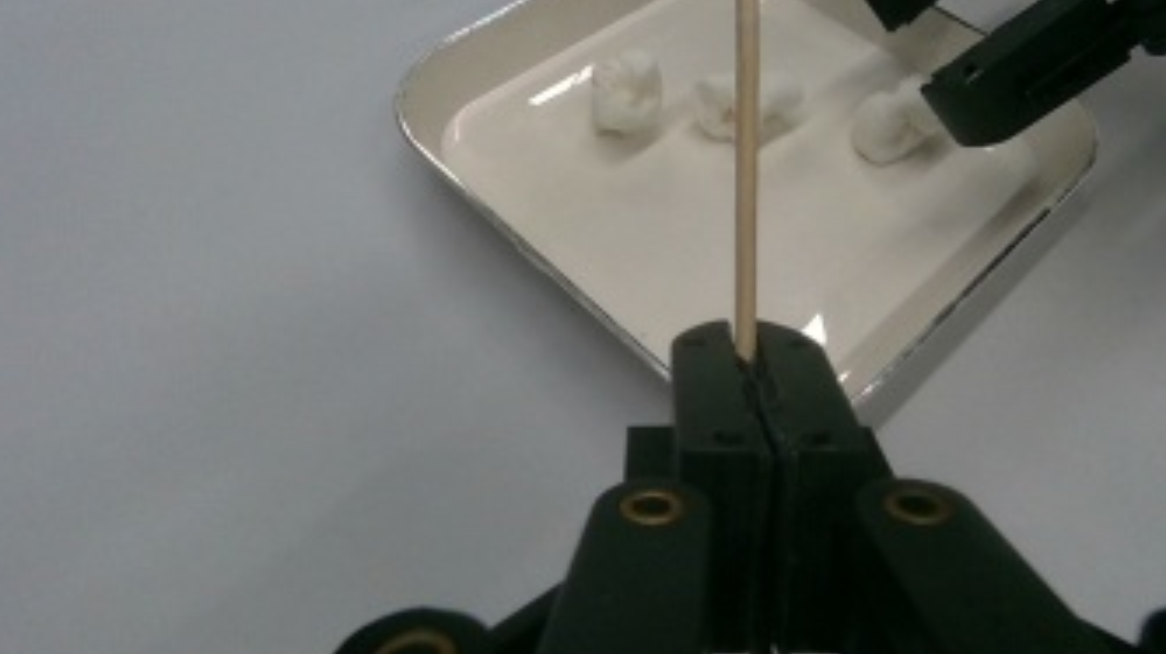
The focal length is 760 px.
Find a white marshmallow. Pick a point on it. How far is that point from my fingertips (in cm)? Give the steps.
Where the fingertips would meet: pixel (727, 393), depth ~ 11.4 cm
White marshmallow: pixel (628, 75), depth ~ 20.2 cm
Forward = object depth - fingertip depth = 20.2 - 11.4 = 8.8 cm
Right of the fingertips ~ -1.9 cm
Down from the fingertips ~ -7.9 cm
Total distance = sqrt(forward**2 + right**2 + down**2) = sqrt(8.8**2 + (-1.9)**2 + (-7.9)**2) = 12.0 cm
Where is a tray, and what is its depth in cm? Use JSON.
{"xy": [894, 243], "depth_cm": 20.2}
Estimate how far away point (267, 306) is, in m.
0.185
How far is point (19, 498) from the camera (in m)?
0.157
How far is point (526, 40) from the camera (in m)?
0.226
